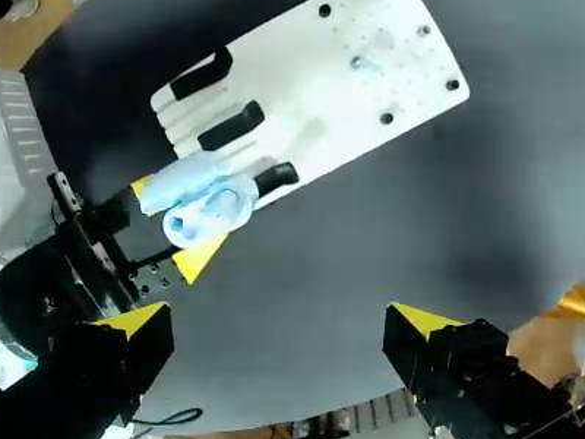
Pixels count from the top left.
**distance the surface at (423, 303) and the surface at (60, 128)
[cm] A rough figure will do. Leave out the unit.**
51

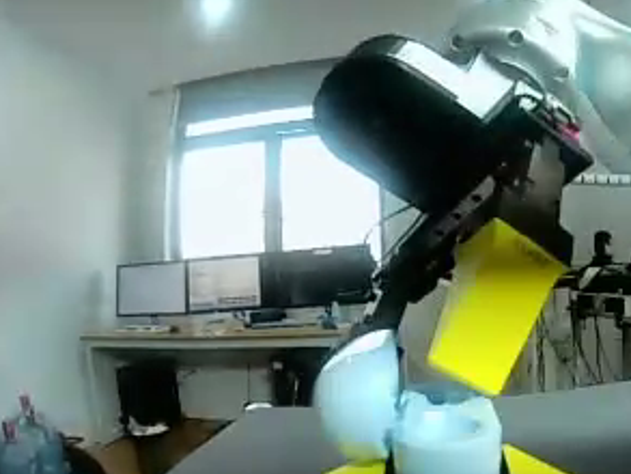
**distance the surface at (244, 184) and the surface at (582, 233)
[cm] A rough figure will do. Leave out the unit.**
225

